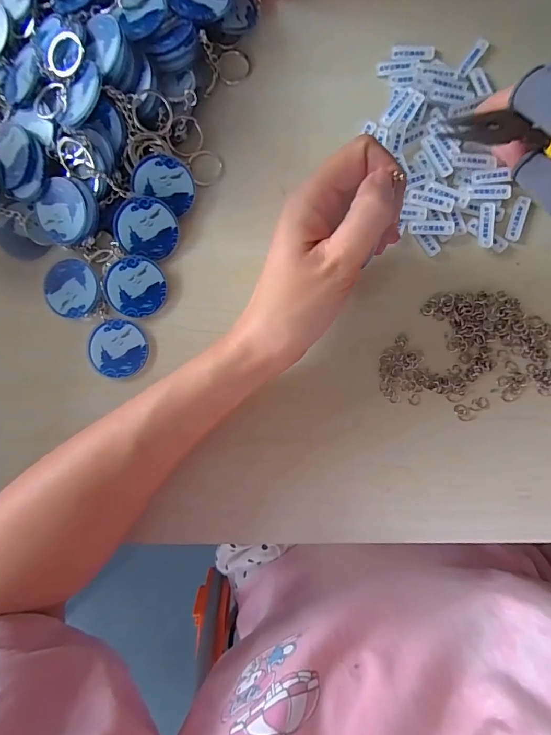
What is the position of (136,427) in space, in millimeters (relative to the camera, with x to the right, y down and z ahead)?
(-74, 32, 211)

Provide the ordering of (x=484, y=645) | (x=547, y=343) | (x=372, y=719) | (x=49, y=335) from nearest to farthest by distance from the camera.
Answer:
(x=372, y=719) → (x=484, y=645) → (x=547, y=343) → (x=49, y=335)

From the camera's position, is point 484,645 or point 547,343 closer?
point 484,645

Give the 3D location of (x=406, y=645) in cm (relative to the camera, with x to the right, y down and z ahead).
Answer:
(7.5, 15.9, 22.3)

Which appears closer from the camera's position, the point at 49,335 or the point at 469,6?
the point at 469,6

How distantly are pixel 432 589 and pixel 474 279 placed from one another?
217mm

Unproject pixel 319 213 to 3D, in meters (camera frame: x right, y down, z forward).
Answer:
(0.021, -0.074, 0.190)

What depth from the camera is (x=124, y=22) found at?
254mm

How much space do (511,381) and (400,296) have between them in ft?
0.297

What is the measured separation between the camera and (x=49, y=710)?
0.611ft

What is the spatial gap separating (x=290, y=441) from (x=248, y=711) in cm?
14.3

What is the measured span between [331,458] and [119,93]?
0.881 feet

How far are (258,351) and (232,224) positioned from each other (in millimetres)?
114

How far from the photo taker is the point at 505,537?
0.802ft

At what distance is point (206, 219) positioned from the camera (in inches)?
10.65

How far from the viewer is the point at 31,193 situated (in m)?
0.260

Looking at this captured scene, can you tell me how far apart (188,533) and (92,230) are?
0.211 m

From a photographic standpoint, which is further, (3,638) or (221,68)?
(221,68)

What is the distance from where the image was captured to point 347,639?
0.756ft

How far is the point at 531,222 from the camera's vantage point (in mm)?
258

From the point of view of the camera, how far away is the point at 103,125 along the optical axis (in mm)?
252

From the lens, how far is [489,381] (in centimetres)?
25.6

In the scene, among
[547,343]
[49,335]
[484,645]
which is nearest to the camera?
[484,645]
